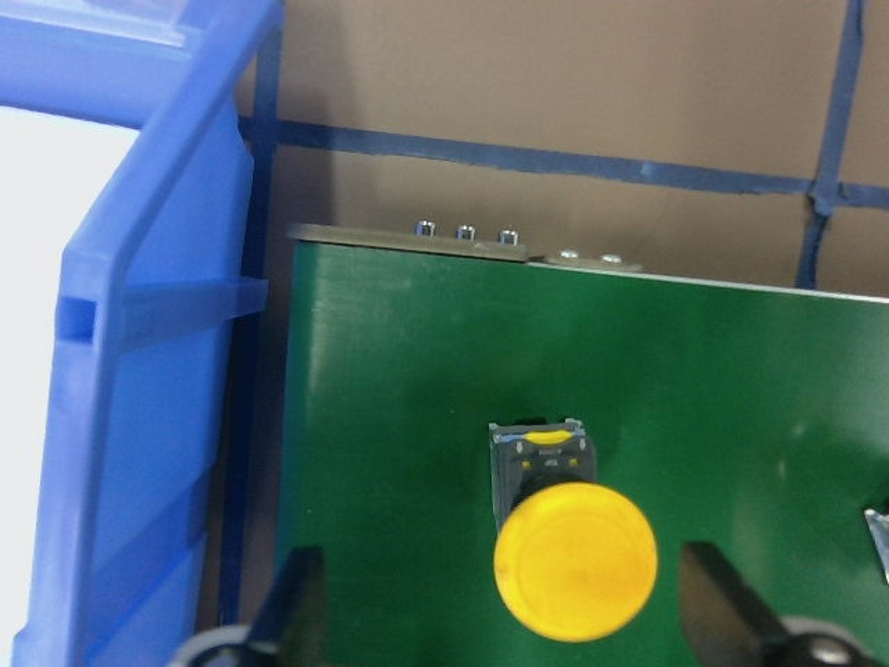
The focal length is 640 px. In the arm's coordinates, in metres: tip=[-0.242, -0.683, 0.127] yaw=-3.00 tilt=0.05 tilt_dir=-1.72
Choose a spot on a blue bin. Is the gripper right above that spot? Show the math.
Blue bin: pixel (153, 288)
Where the gripper would land: (497, 565)
Offset right in the image ≈ -0.093 m
Offset up in the image ≈ 0.071 m
Image right, in the arm's axes = (cos(yaw), sin(yaw)) = (cos(-3.00), sin(-3.00)) = (-0.990, -0.141)
Image up, in the arm's axes = (-sin(yaw), cos(yaw)) = (0.141, -0.990)
Move = offset right × image right + offset up × image up = -0.093 × (-0.990, -0.141) + 0.071 × (0.141, -0.990) = (0.102, -0.057) m
Target = tip + move = (-0.242, -0.683) + (0.102, -0.057) = (-0.140, -0.740) m
Distance to move = √(0.102² + (-0.057)²) = 0.117 m
Lined up (within 0.02 m)? 0.117 ≥ 0.02, so no
